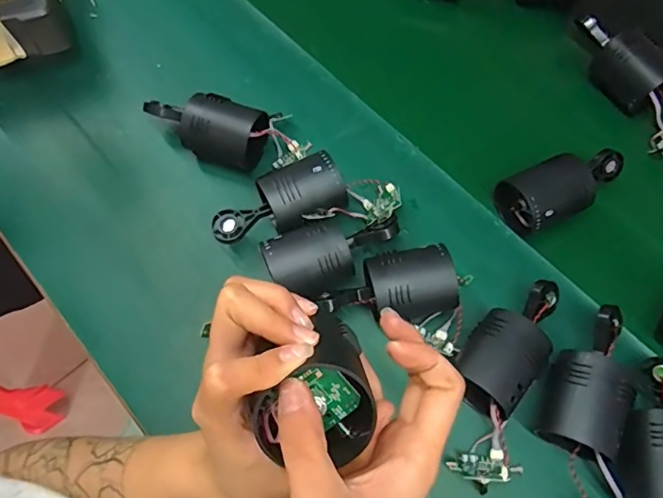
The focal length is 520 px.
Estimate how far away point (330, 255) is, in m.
0.407
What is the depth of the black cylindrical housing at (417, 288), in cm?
42.1
